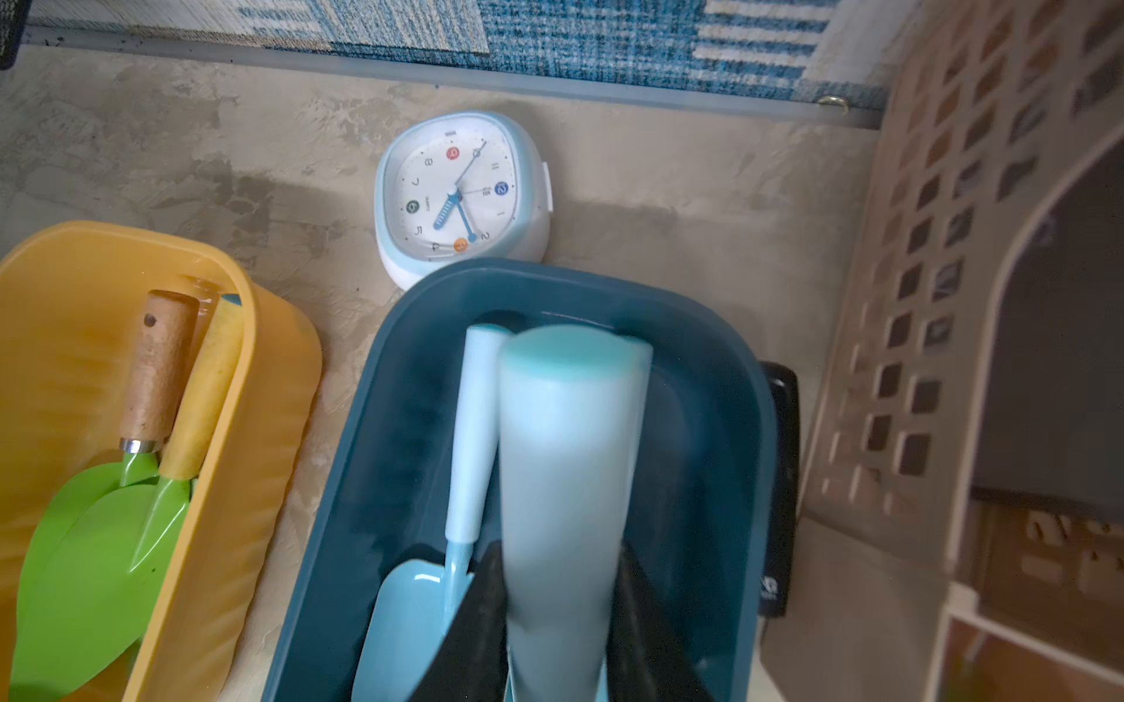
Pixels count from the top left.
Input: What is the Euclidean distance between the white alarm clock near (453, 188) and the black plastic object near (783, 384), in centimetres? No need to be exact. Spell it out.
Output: Nineteen centimetres.
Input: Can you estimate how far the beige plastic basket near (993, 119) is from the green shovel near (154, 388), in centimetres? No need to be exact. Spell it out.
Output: Forty-one centimetres.
